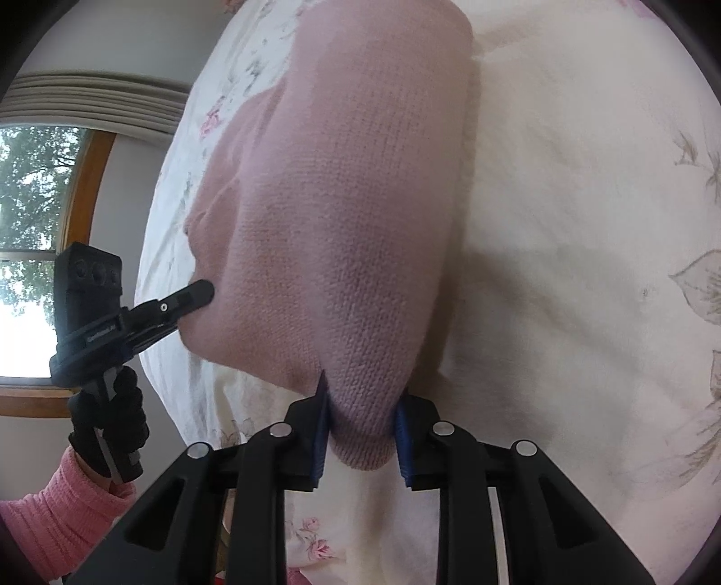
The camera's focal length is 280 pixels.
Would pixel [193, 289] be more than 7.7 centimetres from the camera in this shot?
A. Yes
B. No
A.
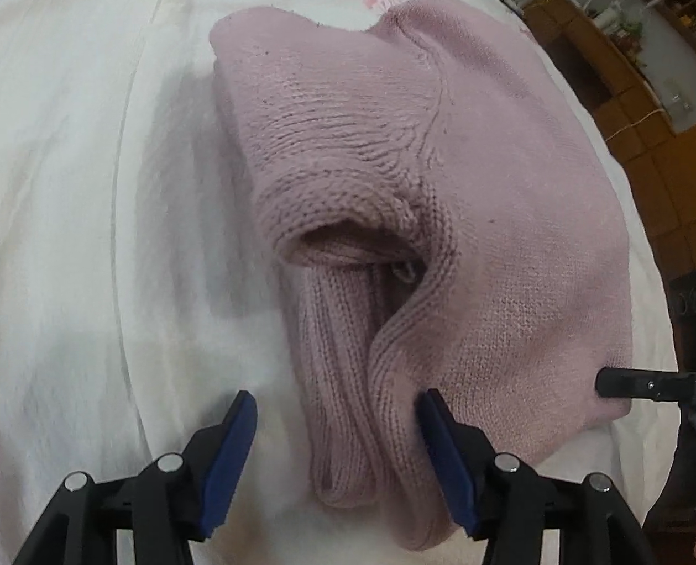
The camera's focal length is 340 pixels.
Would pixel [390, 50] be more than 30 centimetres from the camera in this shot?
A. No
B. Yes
A.
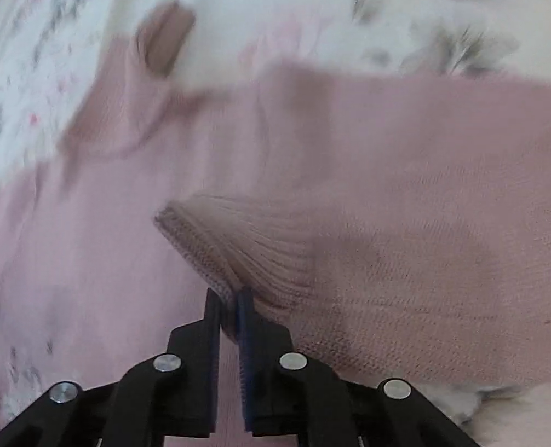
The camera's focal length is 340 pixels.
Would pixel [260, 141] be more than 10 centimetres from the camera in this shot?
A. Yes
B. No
A.
